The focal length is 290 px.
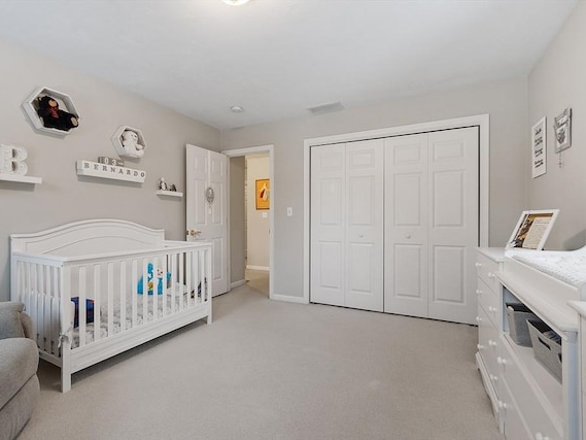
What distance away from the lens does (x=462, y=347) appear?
2.39 m

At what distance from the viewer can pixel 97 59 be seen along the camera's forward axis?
2282mm

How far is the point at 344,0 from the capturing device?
172 cm

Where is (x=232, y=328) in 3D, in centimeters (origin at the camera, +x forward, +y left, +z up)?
(278, 58, -103)

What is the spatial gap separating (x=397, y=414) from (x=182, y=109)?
11.4 feet

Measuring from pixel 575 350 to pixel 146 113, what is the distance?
3.55m

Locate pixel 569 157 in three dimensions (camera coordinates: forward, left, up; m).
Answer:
(1.88, -1.71, 0.39)

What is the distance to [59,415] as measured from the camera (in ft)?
4.91

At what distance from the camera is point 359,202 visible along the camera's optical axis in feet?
11.1

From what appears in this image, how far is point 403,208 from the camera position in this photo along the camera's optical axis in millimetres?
3177

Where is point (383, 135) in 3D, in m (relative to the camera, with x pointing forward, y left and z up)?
(3.25, -0.99, 0.93)

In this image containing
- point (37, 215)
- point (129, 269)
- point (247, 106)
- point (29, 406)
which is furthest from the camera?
point (247, 106)

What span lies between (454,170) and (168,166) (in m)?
3.08

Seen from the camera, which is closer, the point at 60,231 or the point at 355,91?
the point at 60,231

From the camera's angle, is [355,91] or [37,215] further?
[355,91]

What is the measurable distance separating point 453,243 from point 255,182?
13.7 ft

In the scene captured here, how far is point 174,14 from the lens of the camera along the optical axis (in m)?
1.80

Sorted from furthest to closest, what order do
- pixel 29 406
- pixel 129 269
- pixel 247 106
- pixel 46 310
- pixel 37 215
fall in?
pixel 247 106
pixel 129 269
pixel 37 215
pixel 46 310
pixel 29 406

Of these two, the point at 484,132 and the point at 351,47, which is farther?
the point at 484,132

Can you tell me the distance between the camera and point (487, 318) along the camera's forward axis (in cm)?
174

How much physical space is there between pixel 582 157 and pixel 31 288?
354 centimetres

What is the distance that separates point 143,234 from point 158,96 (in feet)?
4.74

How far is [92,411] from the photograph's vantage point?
5.04 ft
